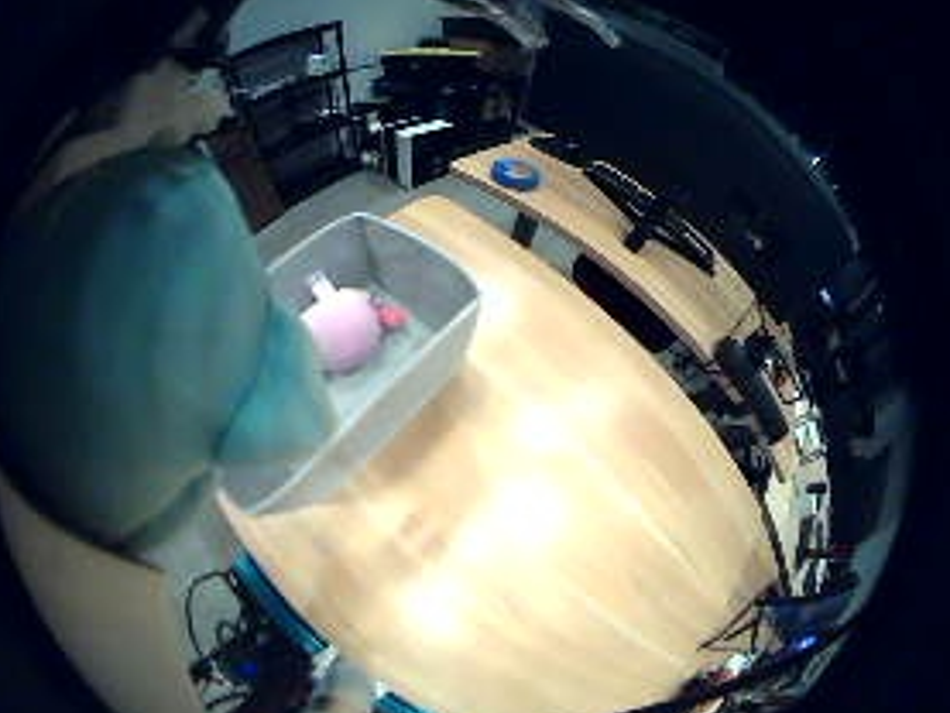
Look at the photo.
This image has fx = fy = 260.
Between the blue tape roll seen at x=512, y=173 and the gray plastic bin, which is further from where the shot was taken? blue tape roll
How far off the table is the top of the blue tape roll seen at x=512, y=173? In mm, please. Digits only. 103
